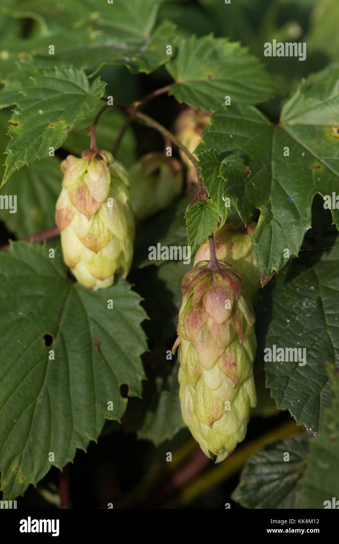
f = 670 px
Q1. How far is the green hop cone near (x=216, y=357) from me, looking through this camera? Roughly is fine.
A1. Depth: 131 mm.

Q2. In three-dimensional space, how far apart are the spot at (x=187, y=90) and the dark green leaf near (x=217, y=74)? Roughly is fine.
A2. That's roughly 10 mm.

Q3. How far is the spot at (x=187, y=90) from where the picture was taken? Roughly is fine.
A3. 168 mm.

Q4. If you measured from the camera, how much farther would the dark green leaf near (x=217, y=74) be than the spot at (x=60, y=114)? Roughly is fine.
A4. By about 23 mm.

Q5. depth of the spot at (x=57, y=445)
Roughly is fine.
A5. 150 mm or so.

